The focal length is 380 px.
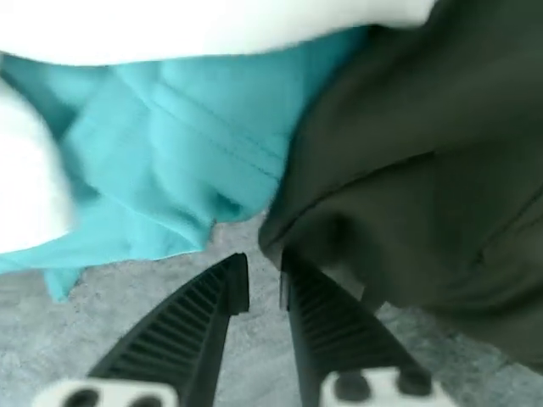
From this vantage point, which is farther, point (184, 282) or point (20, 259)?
point (184, 282)

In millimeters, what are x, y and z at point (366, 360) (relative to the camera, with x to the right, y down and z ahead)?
(21, 34, 83)

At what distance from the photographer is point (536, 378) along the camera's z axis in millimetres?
205

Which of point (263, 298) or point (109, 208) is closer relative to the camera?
point (109, 208)

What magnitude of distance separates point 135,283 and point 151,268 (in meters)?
0.01

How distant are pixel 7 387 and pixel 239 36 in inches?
9.00

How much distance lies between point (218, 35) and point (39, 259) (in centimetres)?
12.4

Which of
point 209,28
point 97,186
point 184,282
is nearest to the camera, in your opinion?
point 209,28

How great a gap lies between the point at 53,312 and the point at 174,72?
14.7cm

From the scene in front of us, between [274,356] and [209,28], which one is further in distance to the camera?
[274,356]

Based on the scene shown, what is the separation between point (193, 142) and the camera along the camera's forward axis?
107mm

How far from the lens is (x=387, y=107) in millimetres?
120

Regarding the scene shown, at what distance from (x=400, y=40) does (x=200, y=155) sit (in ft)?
0.22

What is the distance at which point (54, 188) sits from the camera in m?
0.13

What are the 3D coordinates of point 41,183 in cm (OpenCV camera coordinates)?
(-7.5, -0.7, 12.5)

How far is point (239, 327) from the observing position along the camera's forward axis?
0.19 metres

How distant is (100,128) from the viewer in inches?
5.23

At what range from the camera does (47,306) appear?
19.0cm

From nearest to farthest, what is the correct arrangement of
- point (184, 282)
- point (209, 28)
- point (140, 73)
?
1. point (209, 28)
2. point (140, 73)
3. point (184, 282)

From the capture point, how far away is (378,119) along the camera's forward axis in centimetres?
12.1

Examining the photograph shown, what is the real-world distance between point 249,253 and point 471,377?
0.14 metres

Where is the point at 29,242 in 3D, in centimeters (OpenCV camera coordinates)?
(-8.0, 1.2, 12.7)

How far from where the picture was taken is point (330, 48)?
0.12 metres
